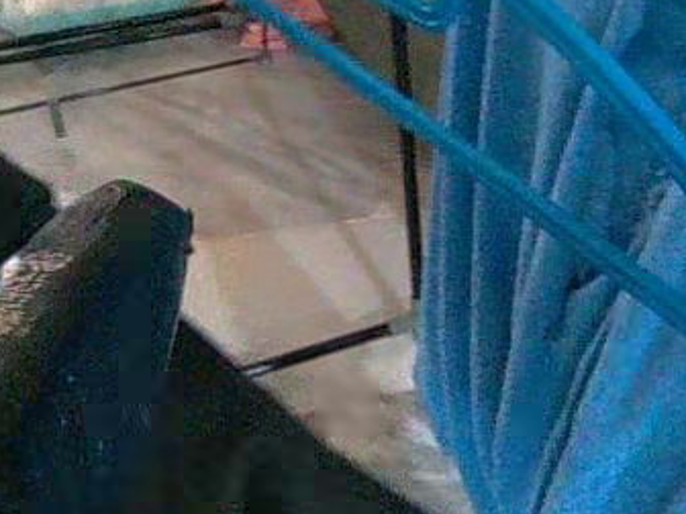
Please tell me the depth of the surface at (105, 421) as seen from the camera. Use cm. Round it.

Somewhere near 8 cm.

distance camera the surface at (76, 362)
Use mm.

It's roughly 71 mm from the lens.

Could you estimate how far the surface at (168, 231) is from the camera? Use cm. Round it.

Roughly 10 cm from the viewpoint.

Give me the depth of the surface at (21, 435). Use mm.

Estimated at 64 mm.

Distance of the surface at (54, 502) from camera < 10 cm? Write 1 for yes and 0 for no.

1

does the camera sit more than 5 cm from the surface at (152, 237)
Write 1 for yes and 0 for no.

1

